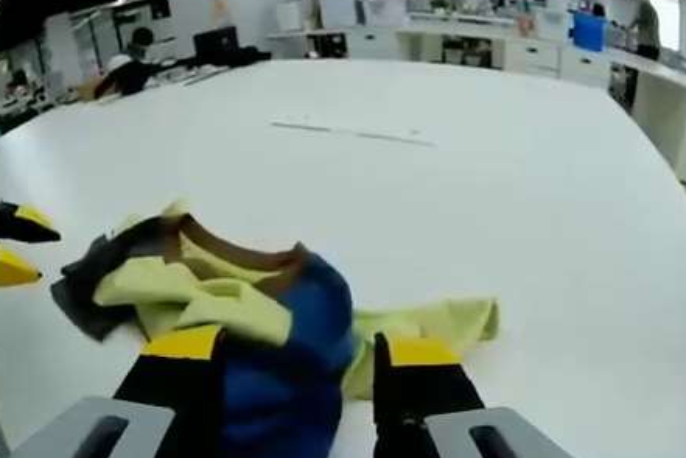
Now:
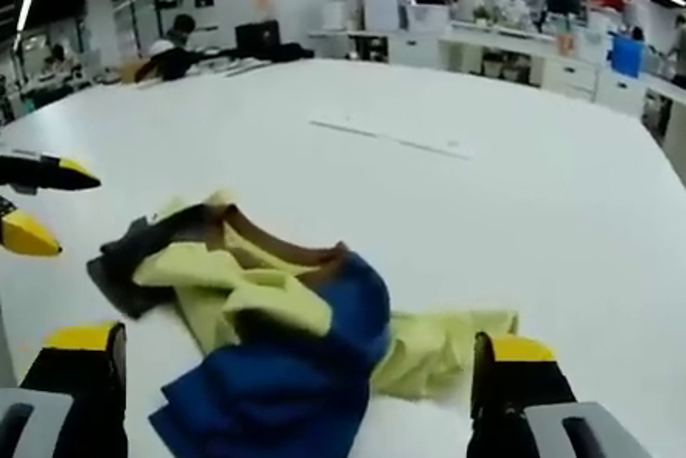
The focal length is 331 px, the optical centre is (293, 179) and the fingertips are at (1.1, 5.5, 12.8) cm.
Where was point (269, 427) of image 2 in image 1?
[241, 445]
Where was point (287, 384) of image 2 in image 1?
[253, 398]
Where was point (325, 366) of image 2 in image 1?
[290, 377]
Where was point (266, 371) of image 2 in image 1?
[233, 386]
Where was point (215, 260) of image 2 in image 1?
[171, 274]
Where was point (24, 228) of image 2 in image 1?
[2, 260]
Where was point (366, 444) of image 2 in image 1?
[344, 456]
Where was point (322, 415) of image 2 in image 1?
[293, 428]
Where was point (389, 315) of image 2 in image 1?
[352, 316]
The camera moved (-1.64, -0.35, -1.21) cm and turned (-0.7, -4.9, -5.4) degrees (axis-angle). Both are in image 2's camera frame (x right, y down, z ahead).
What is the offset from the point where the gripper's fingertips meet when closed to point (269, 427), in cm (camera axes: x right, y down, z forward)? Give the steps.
Same point in image 1: (241, 445)
Lens distortion: too large to triangulate
Depth by eye ≈ 14.1 cm
Right of the camera ≈ -1.3 cm
Down from the camera ≈ 13.3 cm
Offset = (right, down, depth) - fingertips = (-1.3, 13.3, 14.1) - (1.1, 5.5, 12.8) = (-2.4, 7.8, 1.3) cm
If I closed now, would that point be between the fingertips? no
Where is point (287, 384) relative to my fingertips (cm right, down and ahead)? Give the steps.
Same point in image 1: (253, 398)
Lens distortion: too large to triangulate
Depth by eye ≈ 15.7 cm
Right of the camera ≈ -0.4 cm
Down from the camera ≈ 11.2 cm
Offset = (right, down, depth) - fingertips = (-0.4, 11.2, 15.7) - (1.1, 5.5, 12.8) = (-1.5, 5.7, 2.9) cm
If I closed now, would that point be between the fingertips? no
